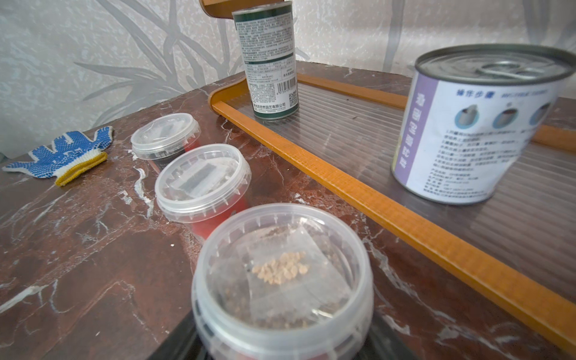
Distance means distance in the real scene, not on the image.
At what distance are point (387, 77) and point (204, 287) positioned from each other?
1.487 feet

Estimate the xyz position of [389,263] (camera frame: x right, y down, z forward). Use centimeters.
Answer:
(7.8, 5.6, 14.7)

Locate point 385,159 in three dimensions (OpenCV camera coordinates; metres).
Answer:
(0.114, -0.022, 0.223)

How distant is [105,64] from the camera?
0.47m

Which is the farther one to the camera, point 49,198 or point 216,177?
point 49,198

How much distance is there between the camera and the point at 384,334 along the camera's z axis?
6.5 centimetres

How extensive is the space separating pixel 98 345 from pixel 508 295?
25.1 cm

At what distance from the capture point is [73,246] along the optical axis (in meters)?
0.21

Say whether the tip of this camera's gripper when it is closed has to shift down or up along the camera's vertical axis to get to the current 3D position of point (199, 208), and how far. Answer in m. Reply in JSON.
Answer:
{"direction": "up", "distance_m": 0.034}

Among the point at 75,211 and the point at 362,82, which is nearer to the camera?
the point at 75,211

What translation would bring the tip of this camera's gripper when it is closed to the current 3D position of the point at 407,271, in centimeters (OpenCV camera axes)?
(8.8, 0.8, 4.6)

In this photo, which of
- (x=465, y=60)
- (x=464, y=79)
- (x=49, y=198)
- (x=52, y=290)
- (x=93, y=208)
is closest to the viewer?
(x=464, y=79)

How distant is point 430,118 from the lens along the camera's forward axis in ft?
0.43

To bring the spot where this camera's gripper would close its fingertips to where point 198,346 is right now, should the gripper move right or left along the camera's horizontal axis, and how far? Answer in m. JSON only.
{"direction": "left", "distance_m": 0.031}

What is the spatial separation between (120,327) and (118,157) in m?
0.28

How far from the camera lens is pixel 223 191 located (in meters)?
0.13

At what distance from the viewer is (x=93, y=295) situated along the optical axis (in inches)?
6.56

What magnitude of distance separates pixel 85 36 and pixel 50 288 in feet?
1.68

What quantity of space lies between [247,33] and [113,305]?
0.28m

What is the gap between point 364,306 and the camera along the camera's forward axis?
70 millimetres

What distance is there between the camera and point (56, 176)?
32.0cm

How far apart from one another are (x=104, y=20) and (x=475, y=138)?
0.67 metres

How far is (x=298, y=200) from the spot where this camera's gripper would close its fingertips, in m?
0.11

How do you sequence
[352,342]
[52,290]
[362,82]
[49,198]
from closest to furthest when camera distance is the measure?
1. [352,342]
2. [52,290]
3. [49,198]
4. [362,82]

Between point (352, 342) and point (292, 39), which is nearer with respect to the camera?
point (352, 342)

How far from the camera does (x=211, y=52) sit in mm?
589

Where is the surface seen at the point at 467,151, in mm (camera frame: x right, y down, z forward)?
(116, -17, 126)
